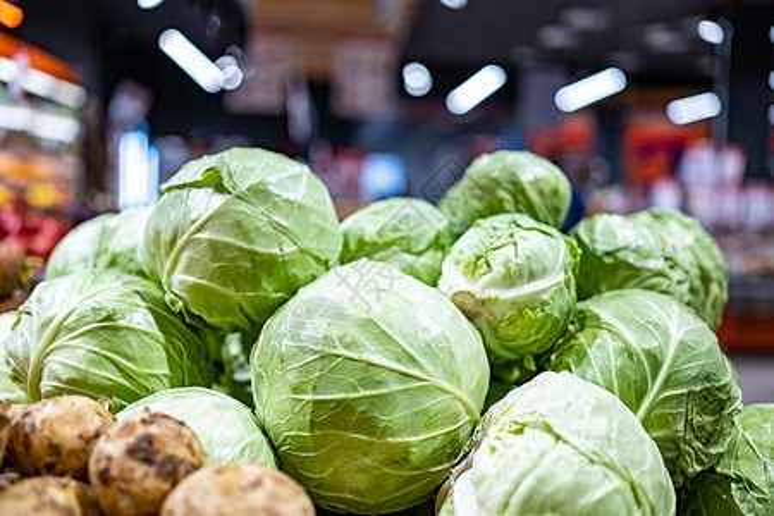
The distance from the camera to the potato located at <57, 436> is 85.1cm.
The width across the leafy vegetable located at <239, 236> works out to 17.6cm.
The potato located at <57, 436> measures 7.3cm across.
